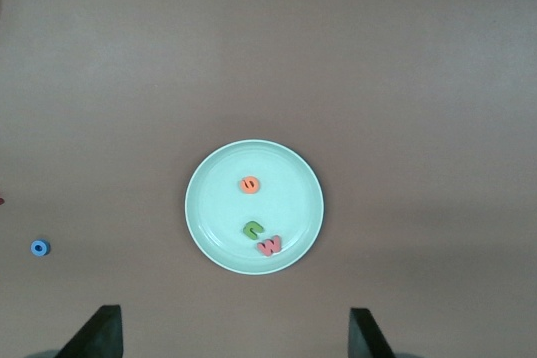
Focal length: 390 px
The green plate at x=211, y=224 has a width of 20.0 centimeters.
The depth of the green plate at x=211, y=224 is 57.7 centimeters.
